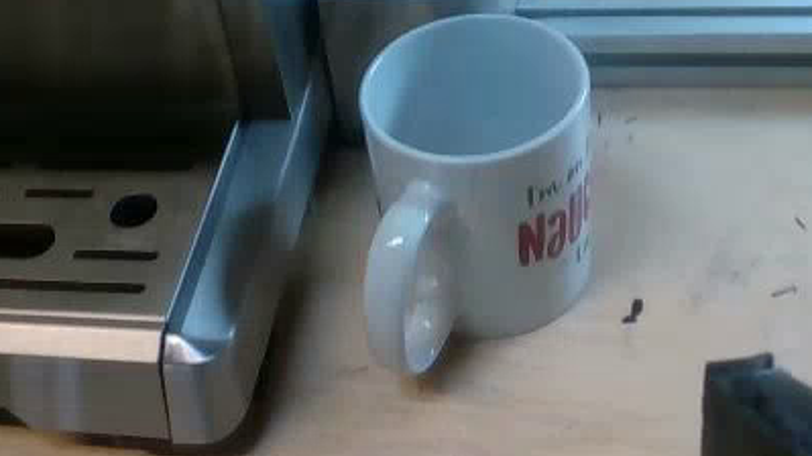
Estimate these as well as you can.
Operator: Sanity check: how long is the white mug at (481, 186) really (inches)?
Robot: Approx. 4.8 inches.
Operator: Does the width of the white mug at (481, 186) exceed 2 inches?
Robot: Yes.
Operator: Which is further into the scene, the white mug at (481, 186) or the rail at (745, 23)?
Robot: The rail.
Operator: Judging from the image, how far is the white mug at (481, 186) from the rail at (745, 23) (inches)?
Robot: Approx. 7.5 inches.
